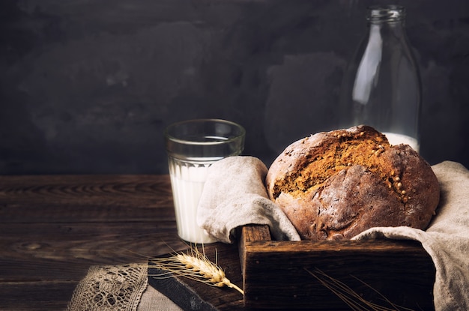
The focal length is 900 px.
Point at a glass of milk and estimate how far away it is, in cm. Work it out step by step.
Pixel: (195, 165)
Opposite edges: (180, 236), (208, 119)
Size in the image = √((208 − 180)² + (236 − 119)²) = 120 px
Actual size ≈ 12.2 cm
Distance from the camera = focal length × actual size ÷ size in the image = 900 × 12.2 ÷ 120 = 91.5 cm
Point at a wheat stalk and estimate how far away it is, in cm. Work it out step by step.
Pixel: (194, 268)
Opposite edges: (150, 258), (243, 291)
Size in the image = √((243 − 150)² + (291 − 258)²) = 99 px
Actual size ≈ 8.4 cm
Distance from the camera = focal length × actual size ÷ size in the image = 900 × 8.4 ÷ 99 = 76.4 cm
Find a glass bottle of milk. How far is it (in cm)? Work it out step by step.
Pixel: (384, 79)
Opposite edges: (380, 7), (390, 143)
Size in the image = √((390 − 380)² + (143 − 7)²) = 136 px
Actual size ≈ 14.2 cm
Distance from the camera = focal length × actual size ÷ size in the image = 900 × 14.2 ÷ 136 = 94.0 cm
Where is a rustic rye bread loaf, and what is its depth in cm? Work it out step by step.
Pixel: (351, 183)
Opposite edges: (266, 180), (438, 186)
Size in the image = √((438 − 266)² + (186 − 180)²) = 172 px
Actual size ≈ 14.8 cm
Distance from the camera = focal length × actual size ÷ size in the image = 900 × 14.8 ÷ 172 = 77.4 cm
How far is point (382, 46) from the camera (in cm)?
91.5
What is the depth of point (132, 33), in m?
1.035
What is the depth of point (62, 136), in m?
1.081
